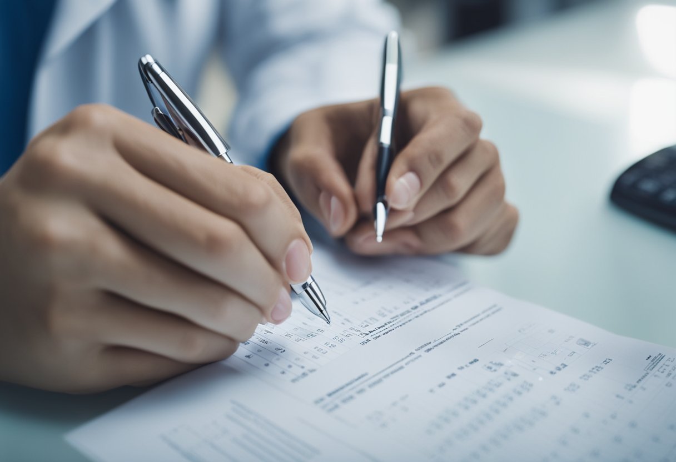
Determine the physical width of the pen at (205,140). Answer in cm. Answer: 1.0 cm
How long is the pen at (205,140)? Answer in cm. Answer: 13.2 cm
